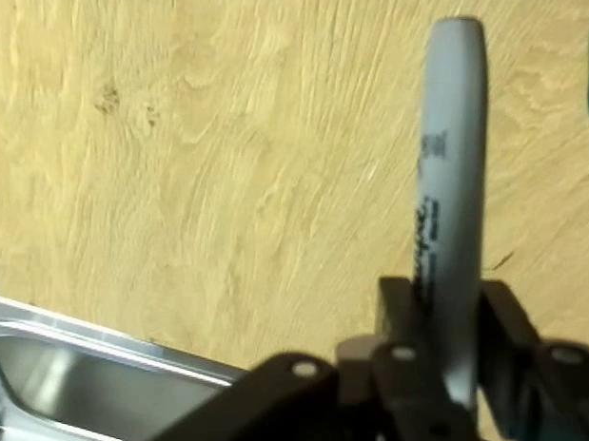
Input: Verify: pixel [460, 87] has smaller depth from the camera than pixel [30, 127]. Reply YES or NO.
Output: YES
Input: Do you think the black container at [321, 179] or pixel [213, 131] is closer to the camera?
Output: Not found
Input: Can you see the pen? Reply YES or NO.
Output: YES
